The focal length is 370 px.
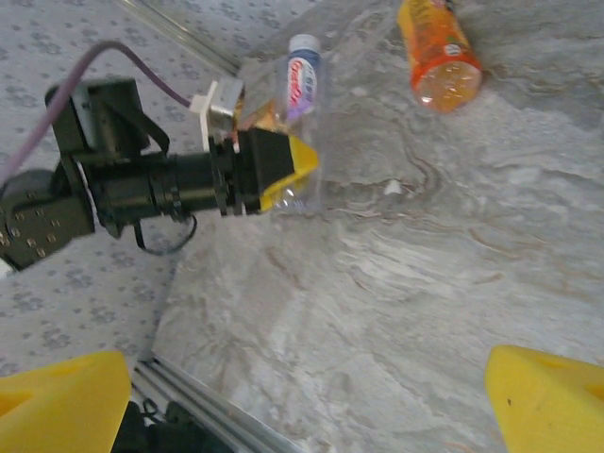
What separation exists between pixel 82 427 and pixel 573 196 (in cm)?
32.5

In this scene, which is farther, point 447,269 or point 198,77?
point 198,77

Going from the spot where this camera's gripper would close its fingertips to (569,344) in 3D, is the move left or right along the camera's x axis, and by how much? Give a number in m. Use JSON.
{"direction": "right", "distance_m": 0.179}

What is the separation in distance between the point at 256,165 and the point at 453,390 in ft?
0.804

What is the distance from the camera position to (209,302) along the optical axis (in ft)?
2.056

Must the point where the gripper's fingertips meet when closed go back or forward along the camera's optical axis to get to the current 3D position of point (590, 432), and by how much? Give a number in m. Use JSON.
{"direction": "back", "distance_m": 0.032}

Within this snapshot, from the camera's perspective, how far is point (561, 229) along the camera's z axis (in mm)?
273

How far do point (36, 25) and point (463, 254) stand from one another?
823 mm

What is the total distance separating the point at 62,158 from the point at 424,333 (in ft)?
1.101

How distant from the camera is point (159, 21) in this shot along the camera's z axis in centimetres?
80.6

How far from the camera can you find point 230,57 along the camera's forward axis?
2.963ft

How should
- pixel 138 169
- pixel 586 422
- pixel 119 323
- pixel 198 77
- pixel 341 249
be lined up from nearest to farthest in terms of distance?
pixel 586 422
pixel 138 169
pixel 341 249
pixel 119 323
pixel 198 77

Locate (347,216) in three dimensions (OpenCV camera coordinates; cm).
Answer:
(5.4, -1.3, 44.7)

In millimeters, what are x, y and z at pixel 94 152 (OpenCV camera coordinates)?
(-167, -60, 293)

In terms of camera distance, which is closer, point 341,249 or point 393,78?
point 341,249

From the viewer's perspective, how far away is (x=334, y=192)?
1.570 ft

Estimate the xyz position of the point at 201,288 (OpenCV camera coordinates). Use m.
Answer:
(-0.184, 0.111, 0.667)

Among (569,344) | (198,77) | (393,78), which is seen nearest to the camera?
(569,344)

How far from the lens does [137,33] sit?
790mm

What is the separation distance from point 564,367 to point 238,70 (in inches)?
38.20

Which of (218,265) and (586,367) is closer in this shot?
(586,367)

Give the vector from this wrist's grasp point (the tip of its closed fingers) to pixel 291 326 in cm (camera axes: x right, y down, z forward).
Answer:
(-1.6, 8.8, 36.5)

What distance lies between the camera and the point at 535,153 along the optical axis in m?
0.305

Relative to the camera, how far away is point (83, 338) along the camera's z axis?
711mm

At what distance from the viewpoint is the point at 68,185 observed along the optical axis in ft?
0.987

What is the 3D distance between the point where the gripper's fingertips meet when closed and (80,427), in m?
0.051

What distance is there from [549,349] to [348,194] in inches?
10.47
